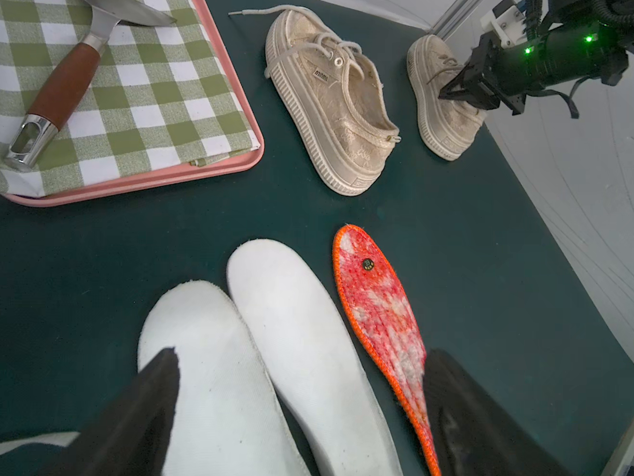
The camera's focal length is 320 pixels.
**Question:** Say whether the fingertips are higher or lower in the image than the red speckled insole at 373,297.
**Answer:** The fingertips are lower in the image.

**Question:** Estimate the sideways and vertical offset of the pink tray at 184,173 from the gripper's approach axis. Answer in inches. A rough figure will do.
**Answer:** 4 inches to the left; 1 inch down.

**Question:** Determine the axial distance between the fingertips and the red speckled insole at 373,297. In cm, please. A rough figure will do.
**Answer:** Around 17 centimeters.

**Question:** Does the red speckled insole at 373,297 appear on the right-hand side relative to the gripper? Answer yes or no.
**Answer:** Yes.

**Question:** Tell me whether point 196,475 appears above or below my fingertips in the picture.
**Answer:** In the picture, point 196,475 is below the fingertips.

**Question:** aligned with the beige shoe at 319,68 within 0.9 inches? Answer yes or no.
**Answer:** No.

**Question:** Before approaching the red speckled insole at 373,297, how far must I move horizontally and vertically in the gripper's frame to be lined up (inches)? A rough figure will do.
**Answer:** 3 inches to the right; 5 inches down.

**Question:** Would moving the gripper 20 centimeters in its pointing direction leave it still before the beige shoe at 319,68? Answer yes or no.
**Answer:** Yes.

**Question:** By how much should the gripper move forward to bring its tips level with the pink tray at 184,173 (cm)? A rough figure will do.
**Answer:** Around 20 centimeters.

